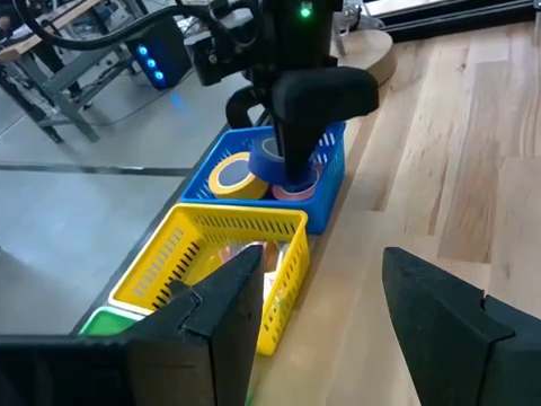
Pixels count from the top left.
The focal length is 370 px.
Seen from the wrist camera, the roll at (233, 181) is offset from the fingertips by 7.1 cm to the left.
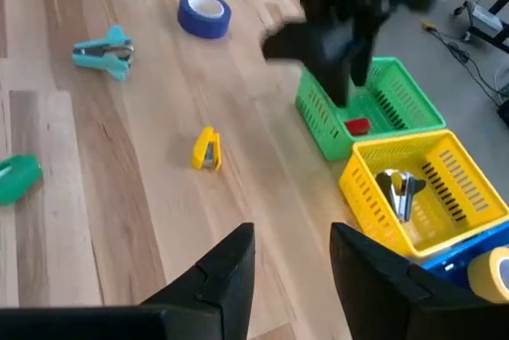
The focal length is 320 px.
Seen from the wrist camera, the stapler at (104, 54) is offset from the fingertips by 16.7 cm to the left.
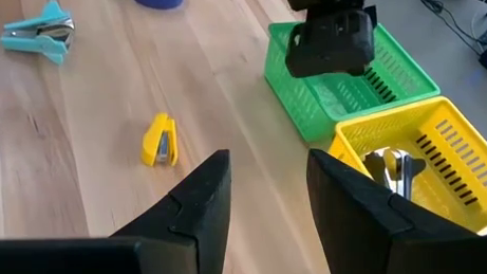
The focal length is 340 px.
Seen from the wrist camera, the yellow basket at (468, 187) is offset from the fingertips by 20.2 cm to the right.
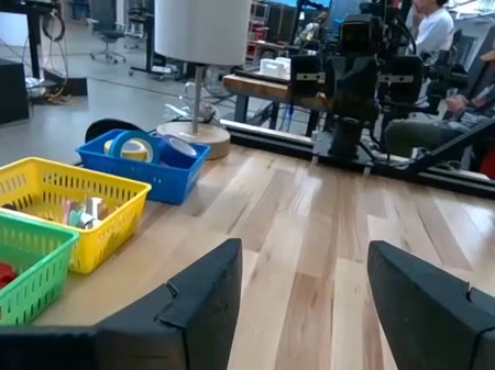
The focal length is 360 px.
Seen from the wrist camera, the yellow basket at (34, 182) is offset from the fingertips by 29.0 cm to the left.
